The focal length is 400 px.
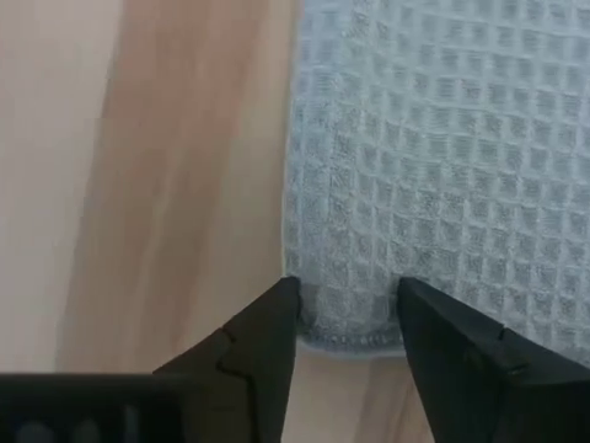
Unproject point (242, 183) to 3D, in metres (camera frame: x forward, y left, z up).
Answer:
(0.114, 0.015, 0.011)

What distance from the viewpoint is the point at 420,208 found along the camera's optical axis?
11.0cm

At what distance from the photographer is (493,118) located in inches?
4.28

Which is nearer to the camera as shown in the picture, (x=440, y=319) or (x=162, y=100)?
(x=440, y=319)

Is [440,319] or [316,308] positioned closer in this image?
[440,319]

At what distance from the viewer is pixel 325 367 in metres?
0.116

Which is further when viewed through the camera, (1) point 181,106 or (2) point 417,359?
(1) point 181,106

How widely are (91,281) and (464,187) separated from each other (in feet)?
0.360

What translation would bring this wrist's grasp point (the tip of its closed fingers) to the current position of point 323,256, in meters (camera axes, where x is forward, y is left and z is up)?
(0.000, 0.007, 0.010)

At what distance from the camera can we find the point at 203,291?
11.6 centimetres

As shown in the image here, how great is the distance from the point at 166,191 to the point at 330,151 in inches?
1.88

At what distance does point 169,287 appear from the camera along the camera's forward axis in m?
0.117

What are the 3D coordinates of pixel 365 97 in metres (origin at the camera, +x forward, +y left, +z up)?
(0.109, -0.019, 0.034)

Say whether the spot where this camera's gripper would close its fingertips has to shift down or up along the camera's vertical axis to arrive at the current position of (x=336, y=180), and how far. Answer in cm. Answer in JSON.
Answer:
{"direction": "up", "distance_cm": 3.0}

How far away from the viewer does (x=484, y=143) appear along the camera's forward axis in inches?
4.29

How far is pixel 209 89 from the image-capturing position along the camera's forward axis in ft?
0.373

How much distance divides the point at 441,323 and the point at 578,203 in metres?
0.064

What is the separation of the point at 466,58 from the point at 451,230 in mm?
48

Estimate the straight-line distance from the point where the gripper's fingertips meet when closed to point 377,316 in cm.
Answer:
1.1

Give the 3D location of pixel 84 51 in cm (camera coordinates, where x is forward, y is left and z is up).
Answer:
(11.5, 6.0, 4.8)

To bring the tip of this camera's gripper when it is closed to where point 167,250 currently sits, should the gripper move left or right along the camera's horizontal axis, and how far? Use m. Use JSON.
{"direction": "left", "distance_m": 0.051}

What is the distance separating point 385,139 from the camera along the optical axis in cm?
11.0

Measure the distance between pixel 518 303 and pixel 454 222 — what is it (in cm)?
2.9

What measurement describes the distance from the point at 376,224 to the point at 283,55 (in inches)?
2.12

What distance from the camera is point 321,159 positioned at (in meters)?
0.109
